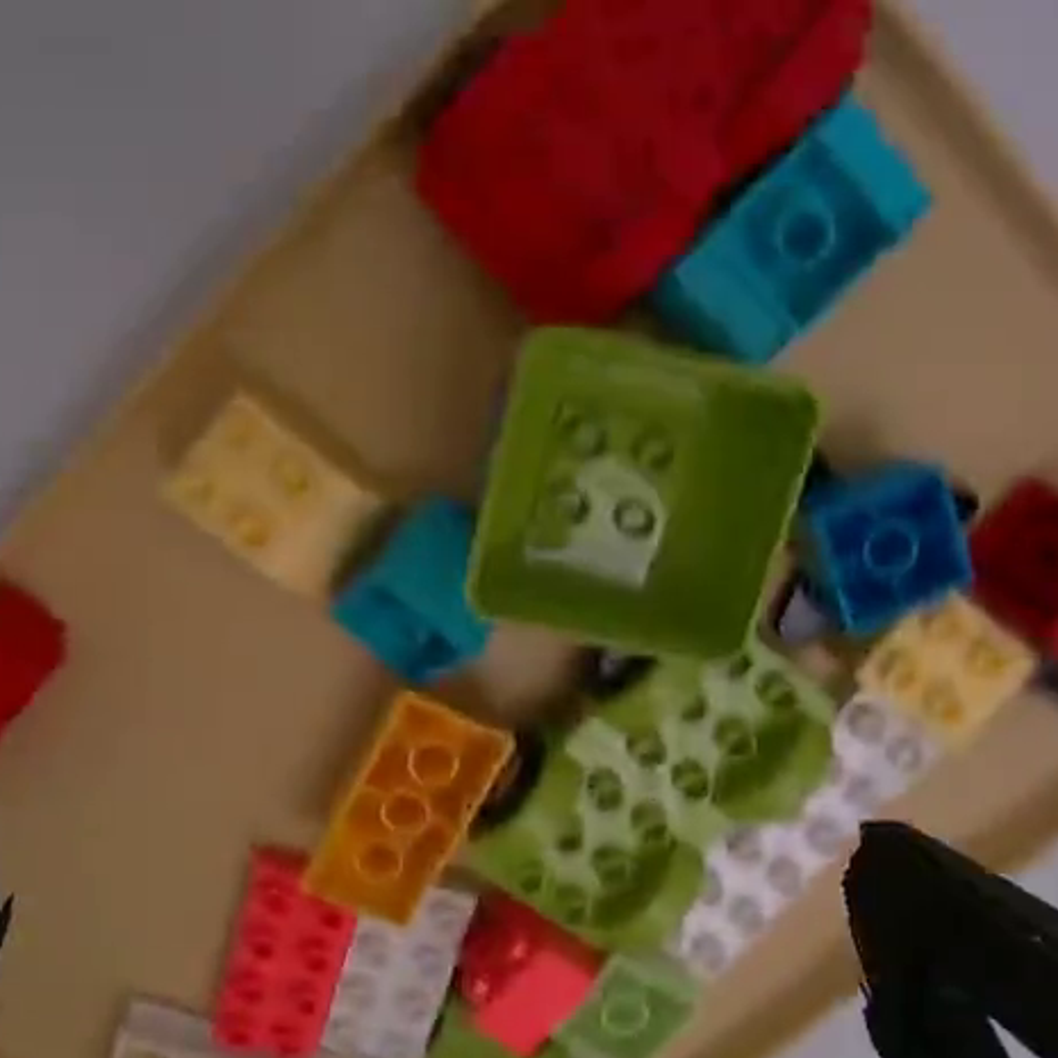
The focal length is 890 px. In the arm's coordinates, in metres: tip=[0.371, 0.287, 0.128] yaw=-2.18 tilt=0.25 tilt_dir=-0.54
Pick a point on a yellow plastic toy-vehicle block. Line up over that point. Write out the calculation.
Yellow plastic toy-vehicle block: pixel (406, 813)
Where the gripper would land: (434, 595)
Offset right in the picture ~ -0.008 m
Offset up in the picture ~ -0.062 m
Picture right, in the arm's axes = (cos(yaw), sin(yaw)) = (cos(-2.18), sin(-2.18)) = (-0.572, -0.820)
Picture up, in the arm's axes = (-sin(yaw), cos(yaw)) = (0.820, -0.572)
Move = offset right * picture right + offset up * picture up = -0.008 * (-0.572, -0.820) + (-0.062) * (0.820, -0.572) = (-0.046, 0.042) m
New position = tip + move = (0.371, 0.287) + (-0.046, 0.042) = (0.325, 0.329) m
Distance to move = sqrt((-0.046)**2 + 0.042**2) = 0.062 m
Lined up before moving (within 0.02 m)? 0.062 >= 0.02, so no
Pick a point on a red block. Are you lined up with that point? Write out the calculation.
Red block: pixel (290, 945)
Where the gripper would land: (434, 595)
Offset right in the picture ~ -0.043 m
Offset up in the picture ~ -0.111 m
Picture right, in the arm's axes = (cos(yaw), sin(yaw)) = (cos(-2.18), sin(-2.18)) = (-0.572, -0.820)
Picture up, in the arm's axes = (-sin(yaw), cos(yaw)) = (0.820, -0.572)
Move = offset right * picture right + offset up * picture up = -0.043 * (-0.572, -0.820) + (-0.111) * (0.820, -0.572) = (-0.066, 0.099) m
New position = tip + move = (0.371, 0.287) + (-0.066, 0.099) = (0.305, 0.386) m
Distance to move = sqrt((-0.066)**2 + 0.099**2) = 0.119 m
Lined up (within 0.02 m)? 0.119 >= 0.02, so no
